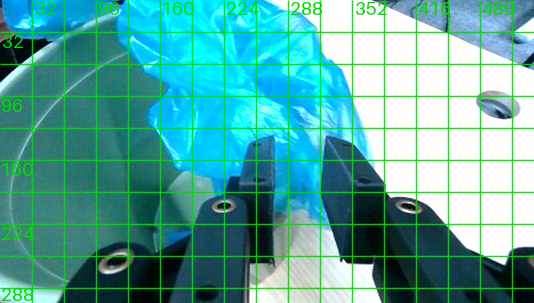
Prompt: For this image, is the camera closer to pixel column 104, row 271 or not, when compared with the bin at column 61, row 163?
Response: Yes.

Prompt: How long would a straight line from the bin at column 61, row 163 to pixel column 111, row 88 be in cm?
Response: Approx. 7.3 centimeters.

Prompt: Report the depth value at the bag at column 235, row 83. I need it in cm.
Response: Approx. 13.2 centimeters.

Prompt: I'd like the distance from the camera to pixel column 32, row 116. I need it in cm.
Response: Approx. 20.7 centimeters.

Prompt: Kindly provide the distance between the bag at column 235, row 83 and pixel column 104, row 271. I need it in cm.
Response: Approx. 9.7 centimeters.

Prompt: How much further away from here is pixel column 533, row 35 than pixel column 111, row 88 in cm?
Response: Approx. 94.6 centimeters.

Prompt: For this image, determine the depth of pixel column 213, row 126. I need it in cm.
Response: Approx. 13.2 centimeters.

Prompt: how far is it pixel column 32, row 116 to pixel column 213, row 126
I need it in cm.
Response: Approx. 16.3 centimeters.

